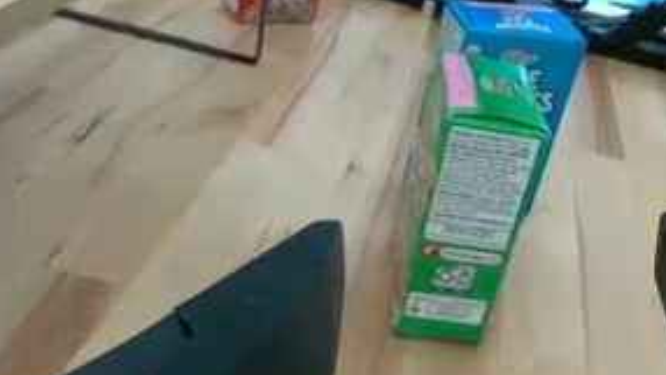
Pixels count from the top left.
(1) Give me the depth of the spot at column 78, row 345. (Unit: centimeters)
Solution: 33.4
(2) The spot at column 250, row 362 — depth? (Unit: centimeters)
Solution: 7.1
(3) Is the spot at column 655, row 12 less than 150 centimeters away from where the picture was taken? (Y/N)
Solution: Y
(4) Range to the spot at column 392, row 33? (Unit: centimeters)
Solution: 68.5
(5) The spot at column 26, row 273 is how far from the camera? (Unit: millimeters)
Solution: 364
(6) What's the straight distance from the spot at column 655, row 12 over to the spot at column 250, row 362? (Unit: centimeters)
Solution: 75.2
